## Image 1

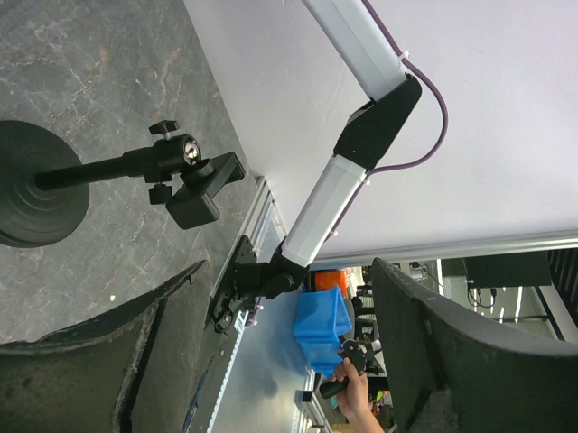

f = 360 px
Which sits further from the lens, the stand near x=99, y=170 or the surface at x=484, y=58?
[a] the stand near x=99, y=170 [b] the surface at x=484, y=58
b
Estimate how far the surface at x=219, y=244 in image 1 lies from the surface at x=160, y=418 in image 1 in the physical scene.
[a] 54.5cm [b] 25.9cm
a
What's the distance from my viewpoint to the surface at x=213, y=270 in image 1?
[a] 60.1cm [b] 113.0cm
a
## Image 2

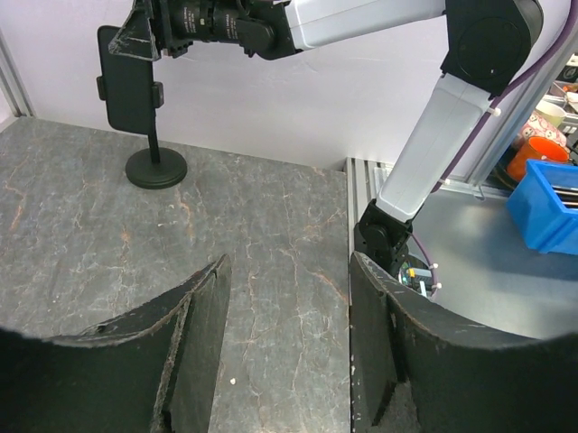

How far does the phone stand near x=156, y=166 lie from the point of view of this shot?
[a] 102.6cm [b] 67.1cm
b
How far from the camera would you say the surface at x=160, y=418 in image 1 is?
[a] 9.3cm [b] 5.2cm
a
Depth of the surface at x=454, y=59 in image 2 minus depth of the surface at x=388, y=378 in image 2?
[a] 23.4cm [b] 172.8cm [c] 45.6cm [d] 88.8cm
a
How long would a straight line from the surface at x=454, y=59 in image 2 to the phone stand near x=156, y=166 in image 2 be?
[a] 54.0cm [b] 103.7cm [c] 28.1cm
a
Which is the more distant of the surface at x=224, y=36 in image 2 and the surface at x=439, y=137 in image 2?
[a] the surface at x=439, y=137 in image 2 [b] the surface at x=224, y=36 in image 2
b
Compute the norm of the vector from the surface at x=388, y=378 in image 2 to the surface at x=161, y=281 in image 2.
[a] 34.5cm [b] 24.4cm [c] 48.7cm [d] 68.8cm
c
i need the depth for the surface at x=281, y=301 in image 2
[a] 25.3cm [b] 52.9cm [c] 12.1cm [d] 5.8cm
b
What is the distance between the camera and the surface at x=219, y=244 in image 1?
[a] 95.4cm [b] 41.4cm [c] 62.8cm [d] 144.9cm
c
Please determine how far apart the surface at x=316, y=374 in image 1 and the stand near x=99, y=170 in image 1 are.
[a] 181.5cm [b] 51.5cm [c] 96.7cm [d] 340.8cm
c
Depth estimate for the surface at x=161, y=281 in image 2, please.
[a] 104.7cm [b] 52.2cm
b
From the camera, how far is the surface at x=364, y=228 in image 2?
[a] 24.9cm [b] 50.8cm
b
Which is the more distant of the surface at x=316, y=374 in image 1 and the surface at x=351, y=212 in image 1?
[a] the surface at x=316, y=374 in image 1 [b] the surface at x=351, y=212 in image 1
a
